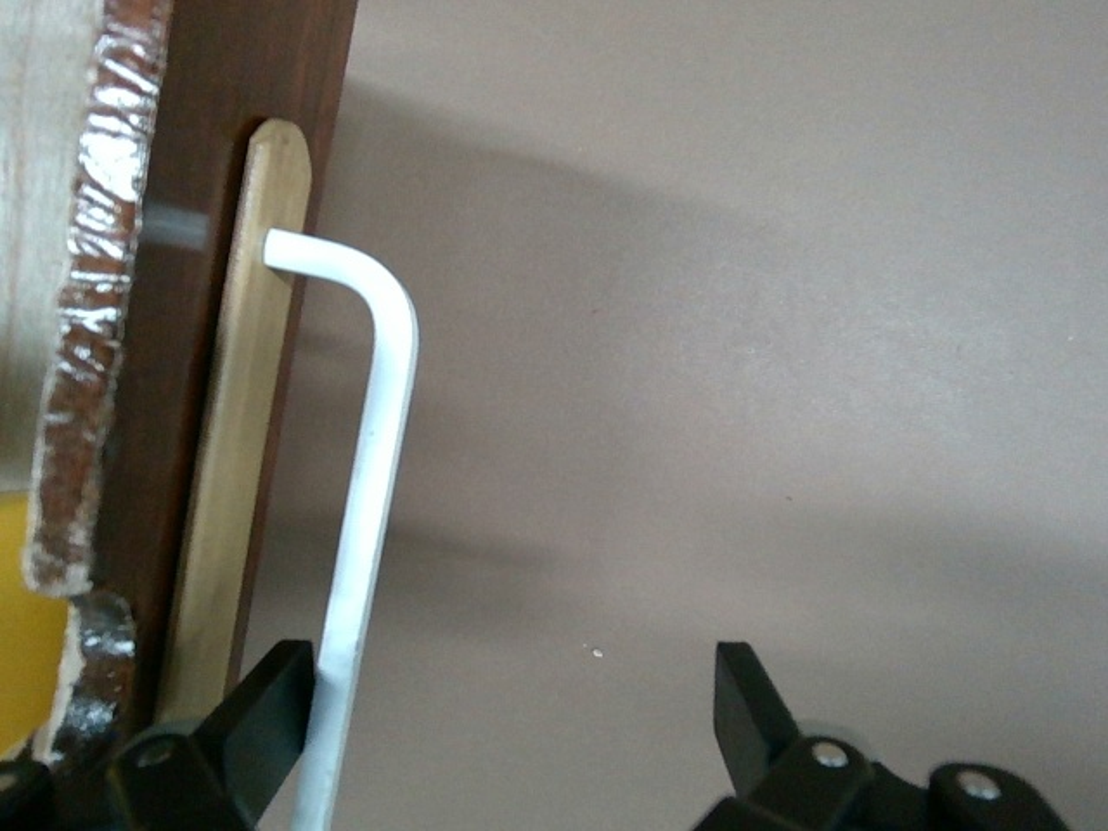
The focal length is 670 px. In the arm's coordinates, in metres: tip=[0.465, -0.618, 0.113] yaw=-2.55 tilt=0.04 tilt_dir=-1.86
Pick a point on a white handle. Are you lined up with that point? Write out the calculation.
White handle: at (369, 502)
Going straight down, the gripper lands at: (527, 551)
Gap right in the image ≈ -0.026 m
Gap up in the image ≈ 0.049 m
Image right, in the arm's axes = (cos(yaw), sin(yaw)) = (cos(-2.55), sin(-2.55)) = (-0.830, -0.558)
Image up, in the arm's axes = (-sin(yaw), cos(yaw)) = (0.558, -0.830)
Move = gap right × image right + gap up × image up = -0.026 × (-0.830, -0.558) + 0.049 × (0.558, -0.830) = (0.049, -0.026) m
Goal = tip + move = (0.465, -0.618) + (0.049, -0.026) = (0.514, -0.644) m
Length of the move = √(0.049² + (-0.026)²) = 0.055 m
Lined up (within 0.02 m)? 0.055 ≥ 0.02, so no
